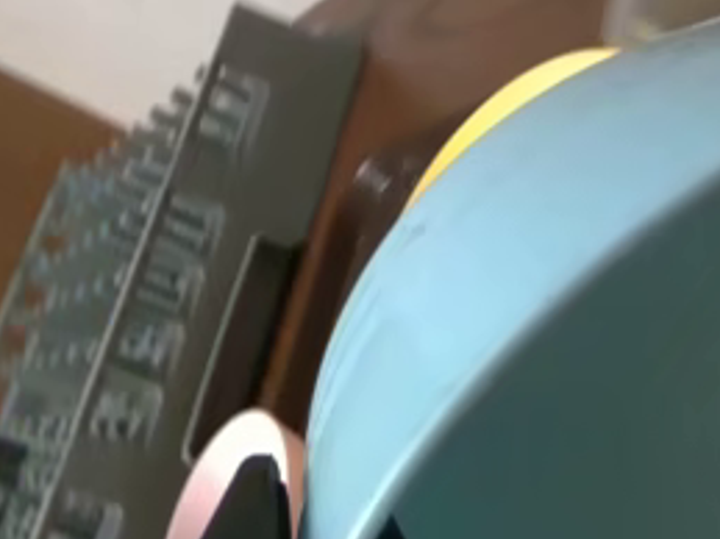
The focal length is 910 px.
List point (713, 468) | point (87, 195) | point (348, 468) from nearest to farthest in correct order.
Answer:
point (348, 468)
point (713, 468)
point (87, 195)

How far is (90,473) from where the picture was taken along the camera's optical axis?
50.8cm

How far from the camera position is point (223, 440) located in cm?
45.7

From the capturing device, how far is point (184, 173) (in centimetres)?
56.2

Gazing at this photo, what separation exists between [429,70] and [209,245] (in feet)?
0.57

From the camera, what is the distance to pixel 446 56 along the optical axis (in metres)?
0.52

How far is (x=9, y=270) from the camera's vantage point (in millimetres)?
1092

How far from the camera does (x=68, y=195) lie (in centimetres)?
98.2

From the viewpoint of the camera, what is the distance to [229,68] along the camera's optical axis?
58.7cm

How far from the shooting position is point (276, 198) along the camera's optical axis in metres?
0.59

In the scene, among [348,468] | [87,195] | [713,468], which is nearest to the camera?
[348,468]

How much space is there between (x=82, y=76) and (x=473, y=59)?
2.331 feet

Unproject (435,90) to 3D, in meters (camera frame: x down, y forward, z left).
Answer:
(-0.104, 0.522, -0.043)

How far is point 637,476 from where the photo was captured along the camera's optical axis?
0.466ft

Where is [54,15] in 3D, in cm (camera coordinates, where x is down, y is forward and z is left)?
(-27.6, 93.7, 33.2)

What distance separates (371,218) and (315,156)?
0.358 ft

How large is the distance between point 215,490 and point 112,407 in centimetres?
10.3

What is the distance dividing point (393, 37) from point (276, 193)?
0.13m

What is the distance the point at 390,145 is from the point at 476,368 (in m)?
0.45

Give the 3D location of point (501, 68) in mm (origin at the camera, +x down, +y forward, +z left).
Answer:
(-104, 466, -72)

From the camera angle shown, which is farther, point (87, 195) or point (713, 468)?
point (87, 195)

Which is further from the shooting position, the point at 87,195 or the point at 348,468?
the point at 87,195
